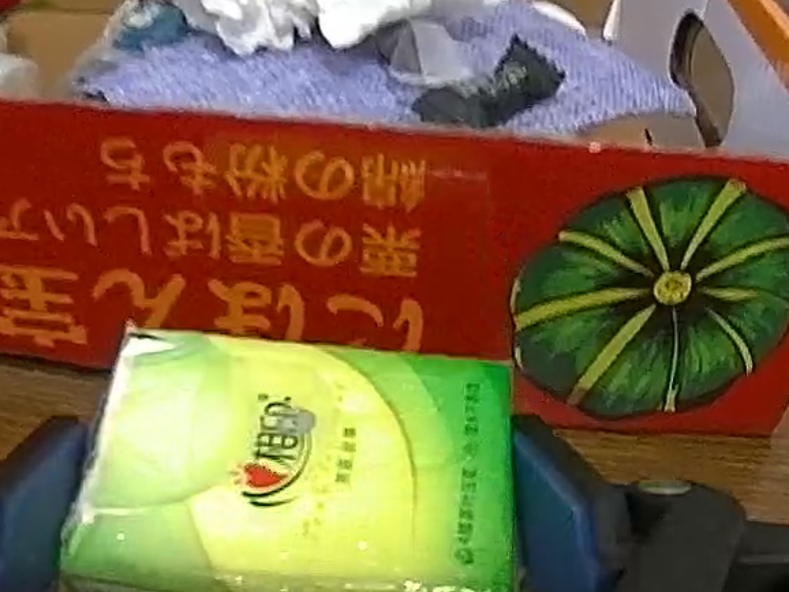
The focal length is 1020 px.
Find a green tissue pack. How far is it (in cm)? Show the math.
Pixel: (264, 486)
Edges: (88, 466), (512, 517)
Size in the image = √((512 − 88)² + (517 − 466)²) = 427 px
True size ≈ 5.6 cm
Distance from the camera = focal length × true size ÷ size in the image = 1020 × 5.6 ÷ 427 = 13.4 cm
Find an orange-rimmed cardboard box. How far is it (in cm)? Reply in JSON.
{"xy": [658, 276], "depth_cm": 18.3}
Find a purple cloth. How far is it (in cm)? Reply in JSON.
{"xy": [195, 72], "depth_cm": 24.0}
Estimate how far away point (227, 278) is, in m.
0.195
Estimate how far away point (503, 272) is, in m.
0.186
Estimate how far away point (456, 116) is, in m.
0.221
